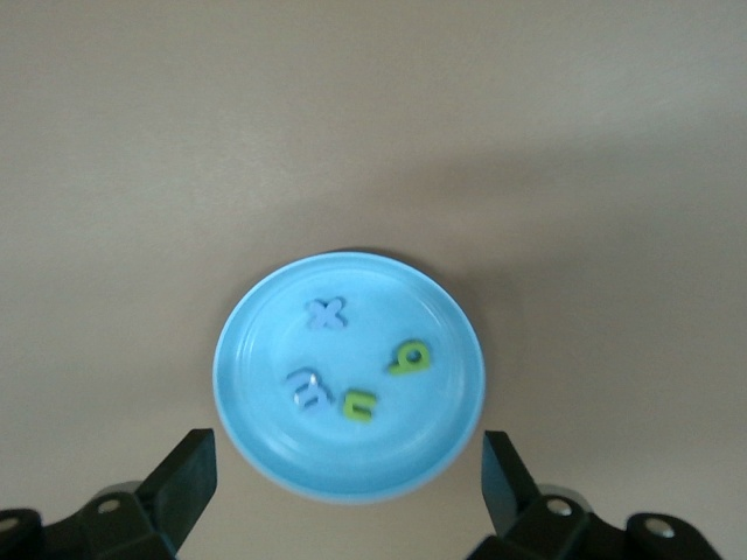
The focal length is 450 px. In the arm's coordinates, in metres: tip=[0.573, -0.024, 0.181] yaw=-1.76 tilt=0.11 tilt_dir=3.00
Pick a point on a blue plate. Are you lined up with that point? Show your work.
Blue plate: at (348, 370)
Where the gripper would land: (362, 319)
Error right in the image ≈ -0.012 m
Error up in the image ≈ -0.042 m
Image right, in the arm's axes = (cos(yaw), sin(yaw)) = (cos(-1.76), sin(-1.76)) = (-0.188, -0.982)
Image up, in the arm's axes = (-sin(yaw), cos(yaw)) = (0.982, -0.188)
Move = error right · image right + error up · image up = -0.012 · (-0.188, -0.982) + (-0.042) · (0.982, -0.188) = (-0.039, 0.020) m
Target = tip + move = (0.573, -0.024) + (-0.039, 0.020) = (0.534, -0.004) m
Distance to move = √((-0.039)² + 0.020²) = 0.044 m
Lined up (within 0.02 m)? 0.044 ≥ 0.02, so no
